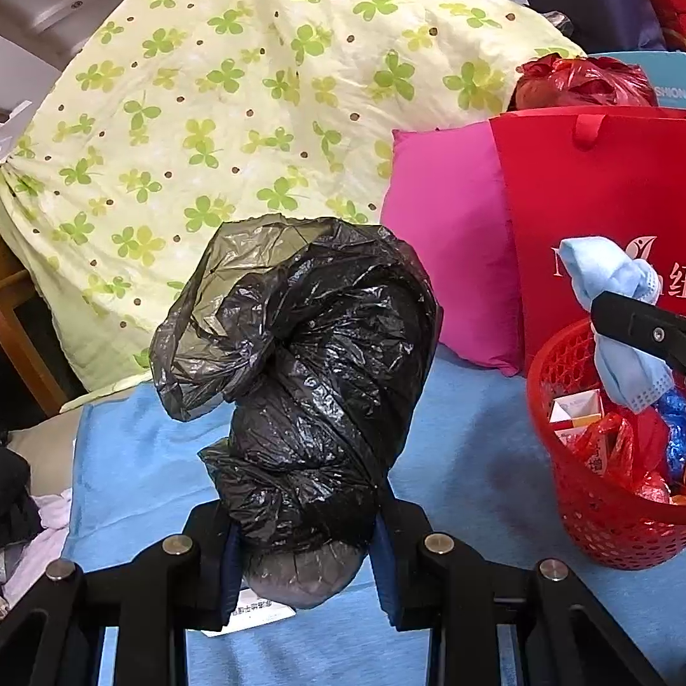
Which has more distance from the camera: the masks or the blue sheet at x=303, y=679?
the blue sheet

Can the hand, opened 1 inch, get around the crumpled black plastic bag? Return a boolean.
false

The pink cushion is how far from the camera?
18.9 inches

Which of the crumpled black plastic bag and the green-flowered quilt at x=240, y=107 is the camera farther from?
the green-flowered quilt

